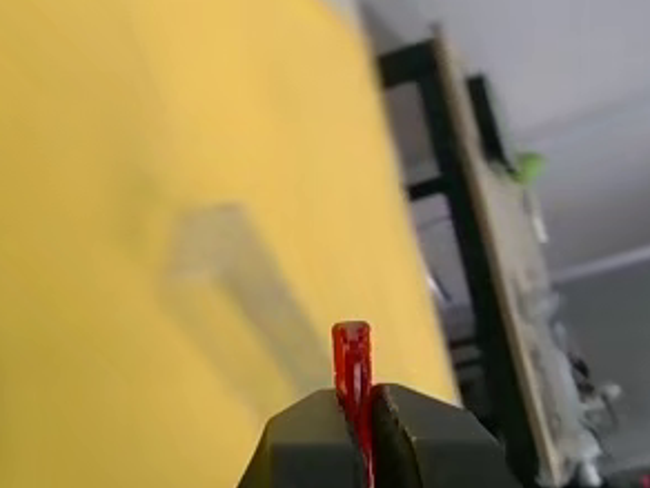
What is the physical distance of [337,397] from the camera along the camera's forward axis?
3.69 inches

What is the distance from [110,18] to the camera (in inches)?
12.17

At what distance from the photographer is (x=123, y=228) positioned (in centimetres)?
27.2

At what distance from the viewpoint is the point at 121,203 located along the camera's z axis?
0.275m
